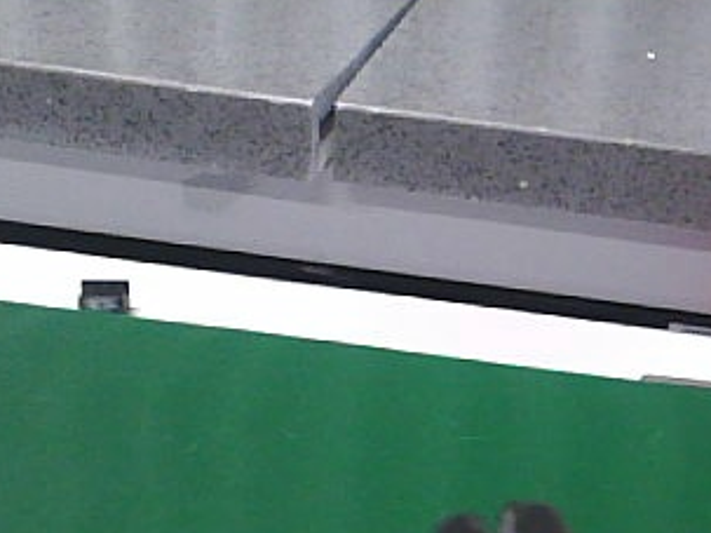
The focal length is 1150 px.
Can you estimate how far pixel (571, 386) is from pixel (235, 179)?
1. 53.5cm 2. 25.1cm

2

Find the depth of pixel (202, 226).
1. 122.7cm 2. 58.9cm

2

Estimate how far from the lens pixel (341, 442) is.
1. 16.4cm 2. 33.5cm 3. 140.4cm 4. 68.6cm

2

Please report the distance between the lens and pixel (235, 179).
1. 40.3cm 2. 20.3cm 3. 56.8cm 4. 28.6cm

3

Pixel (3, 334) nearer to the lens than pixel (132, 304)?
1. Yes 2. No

1

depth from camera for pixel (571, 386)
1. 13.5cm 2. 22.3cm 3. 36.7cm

3

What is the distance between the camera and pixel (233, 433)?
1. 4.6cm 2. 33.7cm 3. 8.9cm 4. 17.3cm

2

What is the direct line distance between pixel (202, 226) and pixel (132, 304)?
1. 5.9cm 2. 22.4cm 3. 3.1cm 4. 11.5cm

1

